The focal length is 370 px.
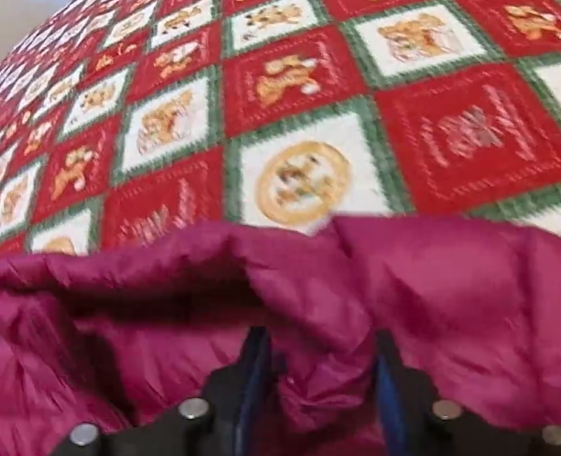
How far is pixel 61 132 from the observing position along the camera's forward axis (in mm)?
339

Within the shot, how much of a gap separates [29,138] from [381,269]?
44.7 cm

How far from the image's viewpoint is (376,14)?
0.26 metres

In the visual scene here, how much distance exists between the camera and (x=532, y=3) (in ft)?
0.70

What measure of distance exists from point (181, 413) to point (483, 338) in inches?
3.98

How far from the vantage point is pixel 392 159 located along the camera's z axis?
0.614 feet

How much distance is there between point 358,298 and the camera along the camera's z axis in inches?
4.87

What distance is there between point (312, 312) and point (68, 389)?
12.7cm

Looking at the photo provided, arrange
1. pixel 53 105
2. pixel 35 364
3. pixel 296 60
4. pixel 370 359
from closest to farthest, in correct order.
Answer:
pixel 370 359
pixel 35 364
pixel 296 60
pixel 53 105

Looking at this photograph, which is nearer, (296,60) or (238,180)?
(238,180)

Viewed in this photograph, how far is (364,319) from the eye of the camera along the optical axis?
0.12 metres

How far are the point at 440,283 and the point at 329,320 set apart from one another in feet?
0.14

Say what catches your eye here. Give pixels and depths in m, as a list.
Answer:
- jacket [387, 292]: 0.125 m

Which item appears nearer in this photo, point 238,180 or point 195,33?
point 238,180

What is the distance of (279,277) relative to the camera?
0.12 metres

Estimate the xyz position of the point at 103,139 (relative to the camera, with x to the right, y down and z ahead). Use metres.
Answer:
(-0.156, -0.078, 0.295)

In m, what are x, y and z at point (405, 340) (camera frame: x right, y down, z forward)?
(0.044, 0.040, 0.122)

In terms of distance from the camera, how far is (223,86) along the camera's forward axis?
0.27 metres
